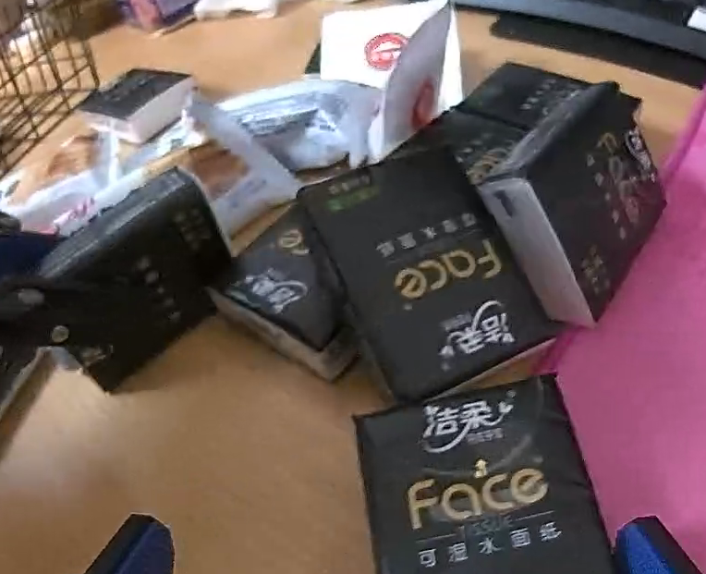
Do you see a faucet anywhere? no
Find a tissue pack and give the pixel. column 492, row 533
